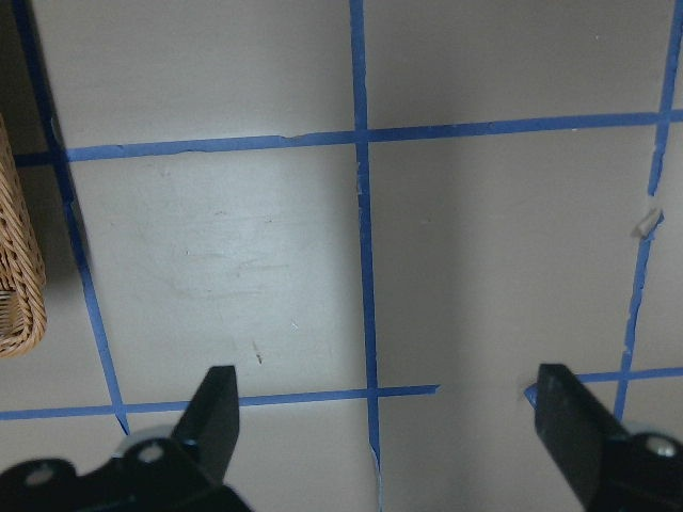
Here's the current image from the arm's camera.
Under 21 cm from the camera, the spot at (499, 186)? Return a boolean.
False
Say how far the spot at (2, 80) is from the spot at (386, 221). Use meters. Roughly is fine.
0.31 m
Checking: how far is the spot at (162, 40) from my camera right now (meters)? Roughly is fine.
0.36 m
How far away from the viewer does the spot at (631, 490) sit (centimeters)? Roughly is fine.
8 cm
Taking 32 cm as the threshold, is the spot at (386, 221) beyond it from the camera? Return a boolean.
True
